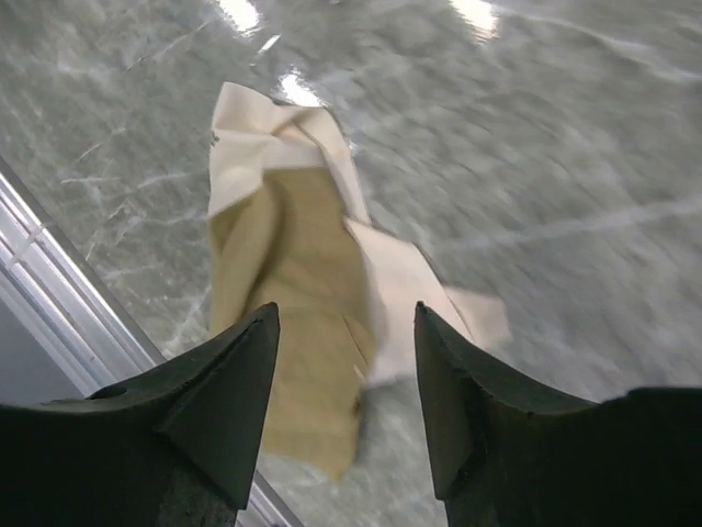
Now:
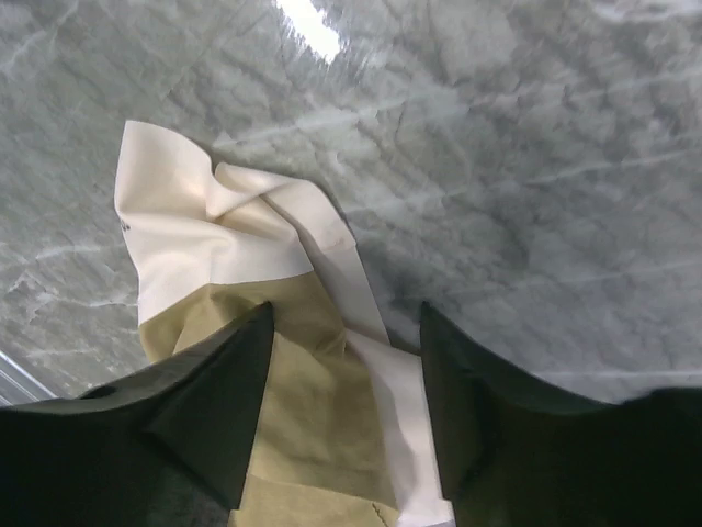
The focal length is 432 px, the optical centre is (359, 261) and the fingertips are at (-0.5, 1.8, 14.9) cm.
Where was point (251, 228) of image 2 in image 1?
[291, 140]
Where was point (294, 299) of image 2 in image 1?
[313, 186]
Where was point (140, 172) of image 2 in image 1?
[229, 109]
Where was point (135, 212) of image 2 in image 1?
[224, 128]
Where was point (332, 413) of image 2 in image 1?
[332, 269]
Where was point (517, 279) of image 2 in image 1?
[446, 169]
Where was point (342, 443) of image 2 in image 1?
[337, 286]
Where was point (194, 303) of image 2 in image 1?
[246, 207]
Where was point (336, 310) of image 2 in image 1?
[337, 200]
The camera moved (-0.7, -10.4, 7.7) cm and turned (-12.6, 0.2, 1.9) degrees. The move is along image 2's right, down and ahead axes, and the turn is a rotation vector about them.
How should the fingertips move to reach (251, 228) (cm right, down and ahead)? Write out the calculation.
Same point in image 1: (291, 140)
Lens distortion: small
Without the rotation = (291, 140) rotated by (12.6, -0.2, -1.9) degrees = (277, 32)
Shift in y = 32 − 228 = -196 px
Pixels from centre = 32 − 261 = -229 px
Depth = (focal length × move down − pixels from centre × move ahead) / shift = (432 × (-10.4) − (-229) × 7.7) / (-196) = (-4492.8 − (-1763.3)) / (-196) = -2729.5 / (-196) = 13.9 cm
Right of the camera = (x − centre x) × depth / focal length = (251 − 359) × 13.9 / 432 = -3.5 cm
Down from the camera = (y − centre y) × depth / focal length = (228 − 261) × 13.9 / 432 = -1.1 cm
Offset = (right, down, depth) − fingertips = (-3.5, -1.1, 13.9) − (-0.5, 1.8, 14.9) = (-3.0, -2.9, -1.0) cm
Between the fingers? no
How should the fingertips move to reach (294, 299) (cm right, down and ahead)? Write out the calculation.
Same point in image 1: (313, 186)
Lens distortion: small
Without the rotation = (313, 186) rotated by (12.6, -0.2, -1.9) degrees = (304, 84)
Shift in y = 84 − 299 = -215 px
Pixels from centre = 84 − 261 = -177 px
Depth = (focal length × move down − pixels from centre × move ahead) / shift = (432 × (-10.4) − (-177) × 7.7) / (-215) = (-4492.8 − (-1362.9)) / (-215) = -3129.9 / (-215) = 14.6 cm
Right of the camera = (x − centre x) × depth / focal length = (294 − 359) × 14.6 / 432 = -2.2 cm
Down from the camera = (y − centre y) × depth / focal length = (299 − 261) × 14.6 / 432 = 1.3 cm
Offset = (right, down, depth) − fingertips = (-2.2, 1.3, 14.6) − (-0.5, 1.8, 14.9) = (-1.7, -0.5, -0.3) cm
Between the fingers? yes
